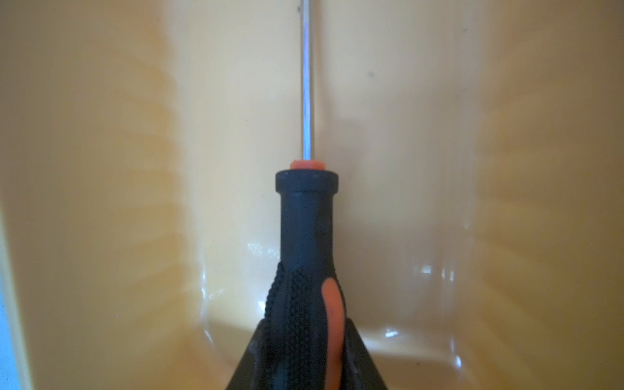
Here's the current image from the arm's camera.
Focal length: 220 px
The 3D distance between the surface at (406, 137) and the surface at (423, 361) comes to 10.1 centimeters.
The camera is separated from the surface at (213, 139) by 11.5 centimeters.
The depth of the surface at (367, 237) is 10.6 centimeters.
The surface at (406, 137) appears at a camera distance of 9.5 centimeters.
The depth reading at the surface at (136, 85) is 10.0 centimeters.
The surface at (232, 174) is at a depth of 11.5 centimeters.
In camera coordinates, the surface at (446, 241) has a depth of 9.7 centimeters.
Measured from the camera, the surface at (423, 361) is 10.7 centimeters away.
